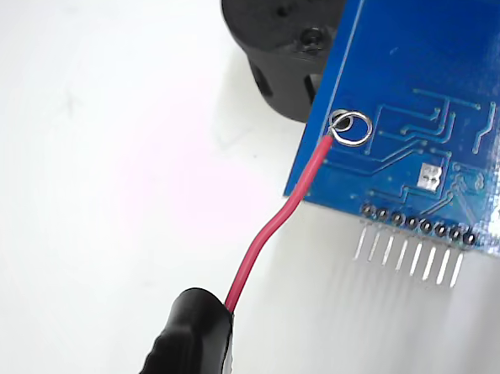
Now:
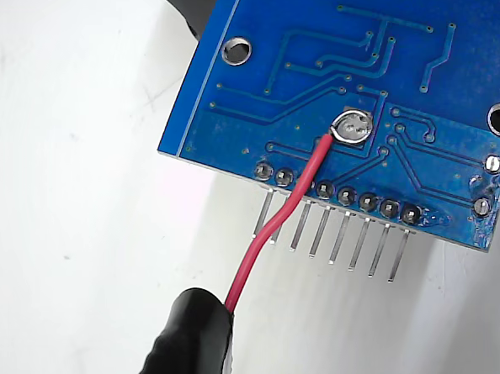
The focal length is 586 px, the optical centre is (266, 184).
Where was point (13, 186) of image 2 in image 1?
[90, 221]
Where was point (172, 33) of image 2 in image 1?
[240, 91]
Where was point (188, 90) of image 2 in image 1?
[305, 149]
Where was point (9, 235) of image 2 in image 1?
[87, 265]
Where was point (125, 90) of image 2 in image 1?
[200, 139]
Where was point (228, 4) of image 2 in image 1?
[331, 81]
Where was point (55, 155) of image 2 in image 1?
[133, 195]
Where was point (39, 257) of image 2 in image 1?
[120, 284]
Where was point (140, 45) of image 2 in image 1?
[211, 100]
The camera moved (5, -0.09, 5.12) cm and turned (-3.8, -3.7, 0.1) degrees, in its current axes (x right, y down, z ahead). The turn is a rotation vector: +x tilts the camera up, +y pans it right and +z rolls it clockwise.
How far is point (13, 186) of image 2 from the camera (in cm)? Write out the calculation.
Match in image 1: (90, 221)
Lens distortion: too large to triangulate
Depth ≈ 26.9 cm
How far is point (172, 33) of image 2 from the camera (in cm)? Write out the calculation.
Match in image 1: (240, 91)
Lens distortion: too large to triangulate
Depth ≈ 26.1 cm
